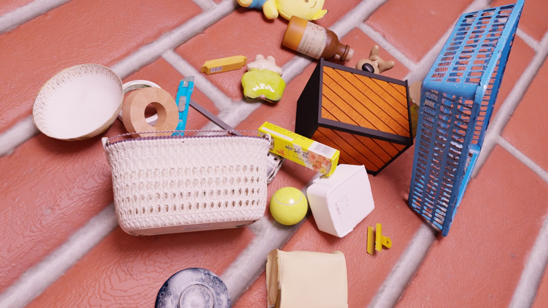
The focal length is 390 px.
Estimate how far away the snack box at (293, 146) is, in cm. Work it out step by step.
Opposite edges: (257, 133), (337, 165)
Actual size ~ 14.9 cm
Size in the image = sqrt((337 - 257)**2 + (165 - 133)**2) = 86 px
Distance = focal length * actual size / size in the image = 390 * 14.9 / 86 = 67.6 cm
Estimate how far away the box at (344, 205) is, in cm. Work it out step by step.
Opposite edges: (321, 177), (343, 236)
Actual size ~ 11.3 cm
Size in the image = sqrt((343 - 321)**2 + (236 - 177)**2) = 63 px
Distance = focal length * actual size / size in the image = 390 * 11.3 / 63 = 70.0 cm
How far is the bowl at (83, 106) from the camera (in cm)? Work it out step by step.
Opposite edges: (33, 103), (122, 102)
Actual size ~ 14.7 cm
Size in the image = sqrt((122 - 33)**2 + (103 - 102)**2) = 89 px
Distance = focal length * actual size / size in the image = 390 * 14.7 / 89 = 64.4 cm
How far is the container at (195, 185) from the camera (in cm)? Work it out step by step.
Opposite edges: (112, 186), (267, 183)
Actual size ~ 23.5 cm
Size in the image = sqrt((267 - 112)**2 + (186 - 183)**2) = 155 px
Distance = focal length * actual size / size in the image = 390 * 23.5 / 155 = 59.1 cm
